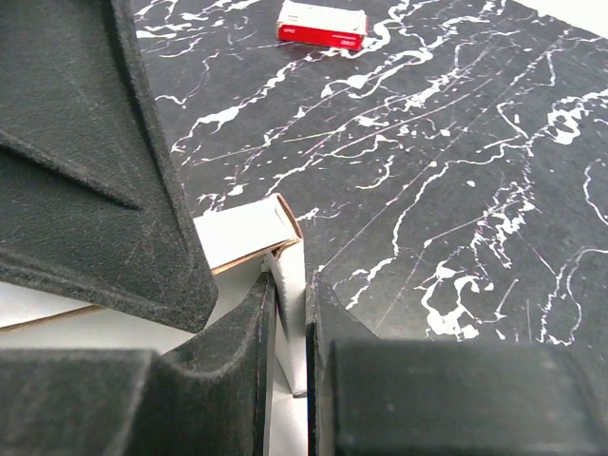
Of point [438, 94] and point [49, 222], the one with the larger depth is point [438, 94].
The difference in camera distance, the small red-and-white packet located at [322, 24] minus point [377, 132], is two inches.
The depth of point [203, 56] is thirteen inches.
